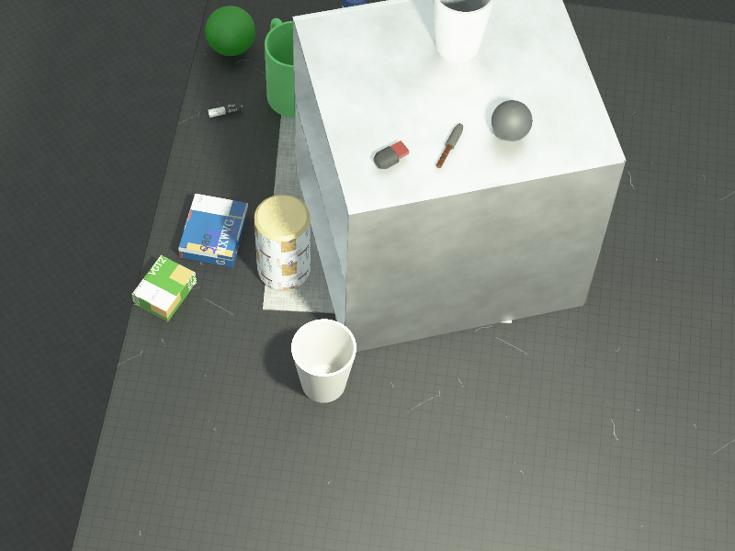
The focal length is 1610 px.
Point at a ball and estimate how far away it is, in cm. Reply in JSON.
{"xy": [230, 30], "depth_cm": 212.5}
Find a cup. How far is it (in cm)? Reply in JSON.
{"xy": [323, 356], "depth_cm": 192.2}
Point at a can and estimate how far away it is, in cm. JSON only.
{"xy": [283, 241], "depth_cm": 188.8}
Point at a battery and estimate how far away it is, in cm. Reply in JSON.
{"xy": [224, 109], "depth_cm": 211.9}
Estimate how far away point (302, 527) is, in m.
1.830
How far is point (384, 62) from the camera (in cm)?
178.7
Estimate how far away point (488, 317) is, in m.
1.954
